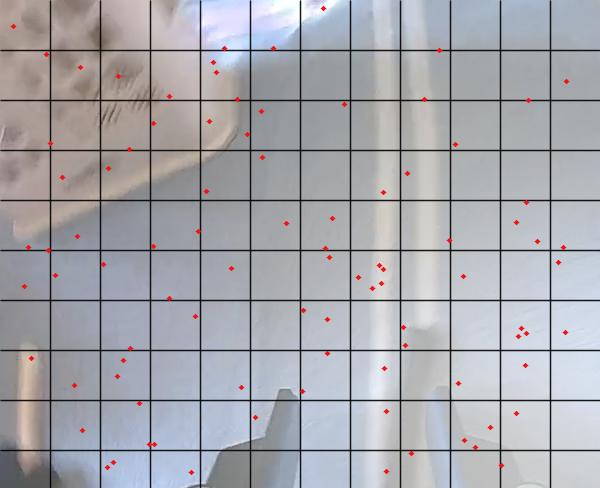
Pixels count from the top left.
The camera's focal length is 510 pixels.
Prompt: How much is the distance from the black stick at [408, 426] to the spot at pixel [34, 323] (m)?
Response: 0.16

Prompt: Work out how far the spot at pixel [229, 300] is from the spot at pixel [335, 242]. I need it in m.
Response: 0.04

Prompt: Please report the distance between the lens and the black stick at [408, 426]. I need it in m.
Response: 0.12

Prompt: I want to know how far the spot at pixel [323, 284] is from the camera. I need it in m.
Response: 0.15

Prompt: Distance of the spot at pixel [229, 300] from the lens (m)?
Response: 0.16

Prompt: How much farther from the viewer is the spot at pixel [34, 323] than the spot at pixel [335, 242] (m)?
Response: 0.04

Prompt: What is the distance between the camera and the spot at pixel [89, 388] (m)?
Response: 0.17

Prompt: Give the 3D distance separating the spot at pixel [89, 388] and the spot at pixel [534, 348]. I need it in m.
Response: 0.15

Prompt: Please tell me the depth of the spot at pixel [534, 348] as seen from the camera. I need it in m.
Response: 0.12

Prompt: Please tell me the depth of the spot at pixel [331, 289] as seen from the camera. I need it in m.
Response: 0.15

